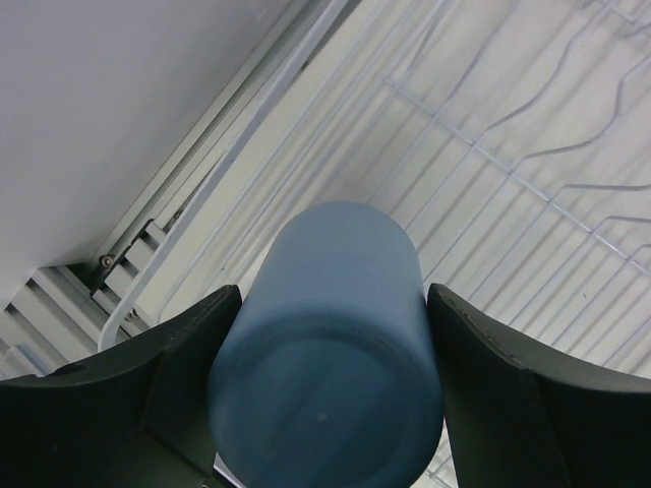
How far from the camera would you say the surface at (173, 329) is (m)?
Answer:
The range from the camera to the surface at (173, 329) is 0.101 m.
How far from the camera would you say the blue cup located at (331, 346) is (m)?
Answer:
The range from the camera to the blue cup located at (331, 346) is 0.092 m.
How far from the camera would you say the surface at (417, 383) is (m)?
Answer:
The range from the camera to the surface at (417, 383) is 0.093 m.
How far from the camera would you say the surface at (201, 150) is (m)?
Answer:
The range from the camera to the surface at (201, 150) is 0.337 m.
How far from the camera would you say the surface at (327, 455) is (m)?
Answer:
The range from the camera to the surface at (327, 455) is 0.095 m.
How far from the camera would you say the surface at (513, 41) is (m)?
Answer:
The range from the camera to the surface at (513, 41) is 0.262 m.
Judge whether the surface at (352, 210) lies more than 0.4 m away from the camera. Yes or no?
Answer:
no
the camera and the surface at (87, 354) less than 0.2 m apart? Yes or no?
Answer:
no
